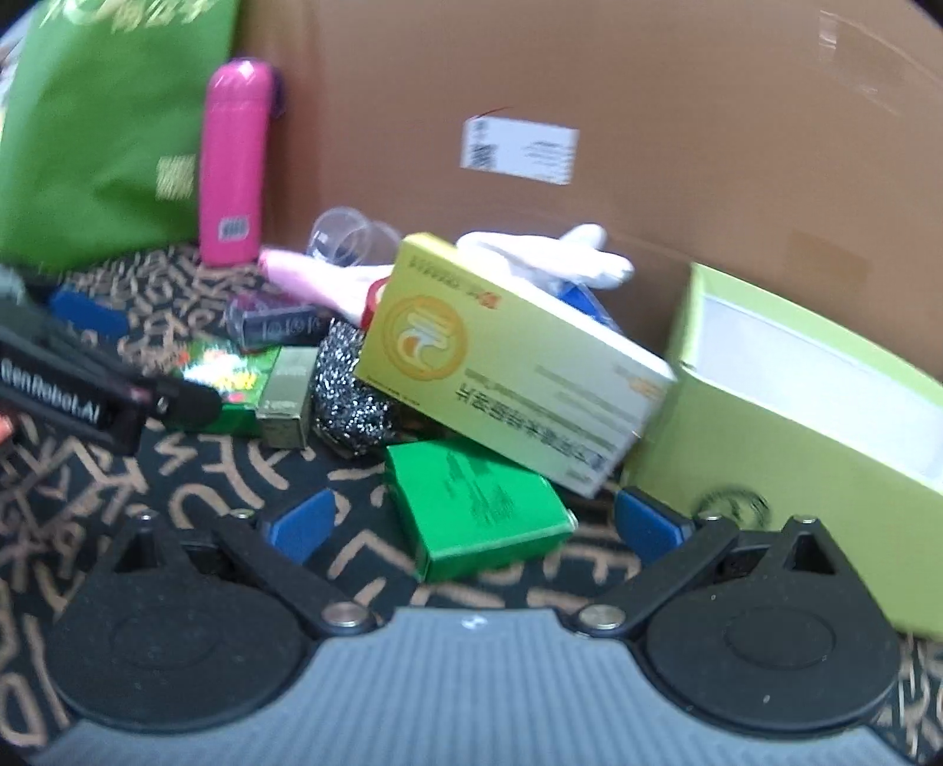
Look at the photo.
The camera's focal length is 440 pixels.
For my lab report, what is the width of the plain green carton at pixel (x=480, y=509)?
6.2 centimeters

Where along the depth axis is the plain green carton at pixel (x=480, y=509), counting from the camera?
16.3 centimeters

